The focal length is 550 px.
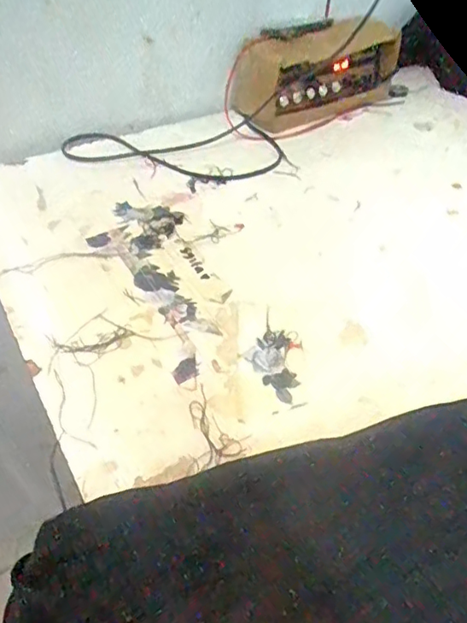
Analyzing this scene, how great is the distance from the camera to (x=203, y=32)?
594 mm

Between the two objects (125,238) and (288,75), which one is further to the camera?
(288,75)

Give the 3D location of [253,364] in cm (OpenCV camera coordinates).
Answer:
(1.3, 3.6, 37.3)

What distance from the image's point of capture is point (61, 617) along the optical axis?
285 mm

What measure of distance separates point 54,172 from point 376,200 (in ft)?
1.02

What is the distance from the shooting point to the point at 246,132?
0.58 meters

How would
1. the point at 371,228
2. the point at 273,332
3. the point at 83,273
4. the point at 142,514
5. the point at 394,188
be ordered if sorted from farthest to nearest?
1. the point at 394,188
2. the point at 371,228
3. the point at 83,273
4. the point at 273,332
5. the point at 142,514

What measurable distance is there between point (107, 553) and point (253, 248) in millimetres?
262

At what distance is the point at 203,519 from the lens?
0.30m

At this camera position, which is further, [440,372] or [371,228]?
[371,228]

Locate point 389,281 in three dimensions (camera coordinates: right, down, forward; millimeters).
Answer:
(122, -23, 430)

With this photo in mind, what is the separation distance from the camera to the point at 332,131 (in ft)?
2.01

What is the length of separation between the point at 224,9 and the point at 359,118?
0.19m

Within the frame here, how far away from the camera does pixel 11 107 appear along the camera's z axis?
507 mm

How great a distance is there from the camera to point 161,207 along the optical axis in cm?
50.2

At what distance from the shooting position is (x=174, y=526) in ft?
0.99

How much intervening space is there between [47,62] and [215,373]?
328 mm

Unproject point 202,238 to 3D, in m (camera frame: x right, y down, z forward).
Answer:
(-0.026, -0.063, 0.469)

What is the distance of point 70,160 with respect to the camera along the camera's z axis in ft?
1.80

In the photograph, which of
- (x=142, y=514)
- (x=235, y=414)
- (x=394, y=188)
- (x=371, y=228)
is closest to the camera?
(x=142, y=514)

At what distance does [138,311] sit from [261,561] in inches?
7.68

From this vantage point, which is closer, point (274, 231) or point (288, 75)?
point (274, 231)

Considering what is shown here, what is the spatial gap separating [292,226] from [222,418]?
0.677 feet
